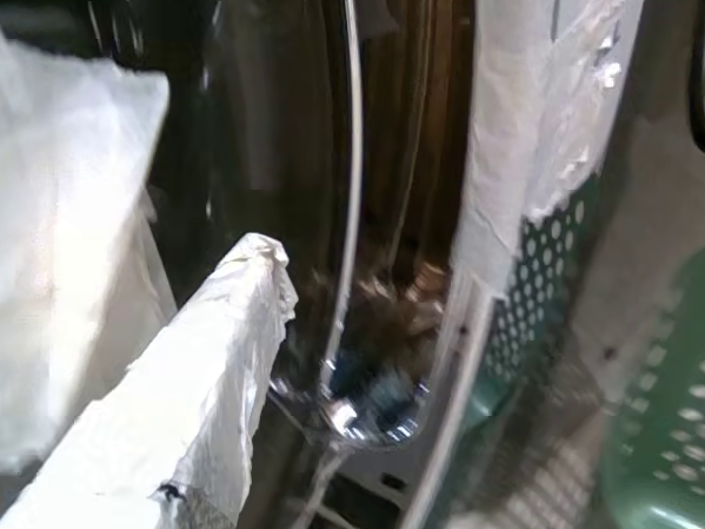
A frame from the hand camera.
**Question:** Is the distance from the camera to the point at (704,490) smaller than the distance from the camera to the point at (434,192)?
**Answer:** no

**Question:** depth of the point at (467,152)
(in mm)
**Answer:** 350

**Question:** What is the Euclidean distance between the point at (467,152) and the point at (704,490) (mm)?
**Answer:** 430

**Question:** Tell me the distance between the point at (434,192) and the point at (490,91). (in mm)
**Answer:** 63

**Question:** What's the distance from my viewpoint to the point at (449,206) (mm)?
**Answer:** 375

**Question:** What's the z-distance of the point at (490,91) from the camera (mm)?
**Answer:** 325

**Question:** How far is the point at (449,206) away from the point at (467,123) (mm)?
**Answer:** 50

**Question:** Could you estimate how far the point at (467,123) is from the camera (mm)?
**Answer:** 338

